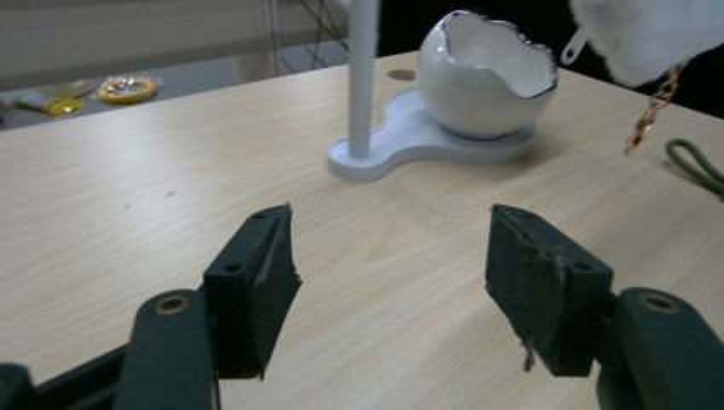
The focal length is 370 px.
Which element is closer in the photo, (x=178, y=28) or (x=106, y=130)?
(x=106, y=130)

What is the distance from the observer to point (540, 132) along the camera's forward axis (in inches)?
16.68

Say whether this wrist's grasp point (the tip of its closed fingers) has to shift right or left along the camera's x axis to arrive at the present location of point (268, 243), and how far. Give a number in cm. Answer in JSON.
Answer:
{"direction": "left", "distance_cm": 3.0}

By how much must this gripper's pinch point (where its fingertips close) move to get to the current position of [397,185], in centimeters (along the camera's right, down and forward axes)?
(2.2, -2.5, 21.7)

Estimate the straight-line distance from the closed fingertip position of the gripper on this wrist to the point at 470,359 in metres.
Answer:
0.129

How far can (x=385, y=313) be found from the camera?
8.85 inches

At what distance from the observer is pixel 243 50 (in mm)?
1608

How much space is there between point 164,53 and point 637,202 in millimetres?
1612

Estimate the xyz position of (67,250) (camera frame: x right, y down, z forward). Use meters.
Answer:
(-0.204, 0.031, 0.254)

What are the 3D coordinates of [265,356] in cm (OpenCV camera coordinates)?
(-1.9, 3.0, 7.4)

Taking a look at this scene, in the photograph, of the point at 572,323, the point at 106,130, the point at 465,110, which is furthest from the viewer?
the point at 106,130

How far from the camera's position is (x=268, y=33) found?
160.5 cm

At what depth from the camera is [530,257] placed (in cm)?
8.1

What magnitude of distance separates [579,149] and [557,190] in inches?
3.78

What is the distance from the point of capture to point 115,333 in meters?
0.206

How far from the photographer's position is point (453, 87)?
32.7 centimetres

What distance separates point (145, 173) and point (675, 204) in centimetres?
47.1

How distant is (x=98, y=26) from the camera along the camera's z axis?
126.4 cm

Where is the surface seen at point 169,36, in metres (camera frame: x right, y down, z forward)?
(-0.737, -0.646, 1.410)

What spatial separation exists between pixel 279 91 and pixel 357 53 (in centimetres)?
23.4

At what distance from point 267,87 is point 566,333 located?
49.1 centimetres

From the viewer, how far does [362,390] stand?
18.8cm

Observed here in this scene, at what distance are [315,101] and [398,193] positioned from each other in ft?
0.685

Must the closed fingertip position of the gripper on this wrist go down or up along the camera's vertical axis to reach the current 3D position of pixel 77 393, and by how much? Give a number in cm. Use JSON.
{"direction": "down", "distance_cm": 2.2}

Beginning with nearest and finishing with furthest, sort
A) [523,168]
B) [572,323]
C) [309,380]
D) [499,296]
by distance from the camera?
1. [572,323]
2. [499,296]
3. [309,380]
4. [523,168]

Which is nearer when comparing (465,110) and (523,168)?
(465,110)

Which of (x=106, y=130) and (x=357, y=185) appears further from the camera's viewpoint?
(x=106, y=130)
